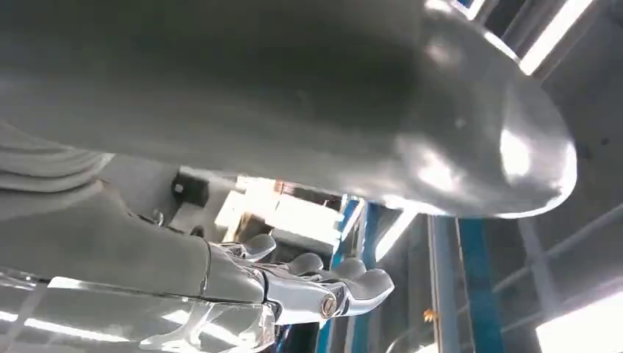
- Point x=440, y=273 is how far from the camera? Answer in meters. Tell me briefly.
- Close to 2.49 m.
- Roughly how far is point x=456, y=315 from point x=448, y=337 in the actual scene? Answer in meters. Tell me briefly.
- Close to 0.18 m.
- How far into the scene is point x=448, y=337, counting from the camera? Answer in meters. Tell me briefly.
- I'd estimate 2.23 m.
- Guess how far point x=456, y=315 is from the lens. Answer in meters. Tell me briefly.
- Approximately 2.33 m.
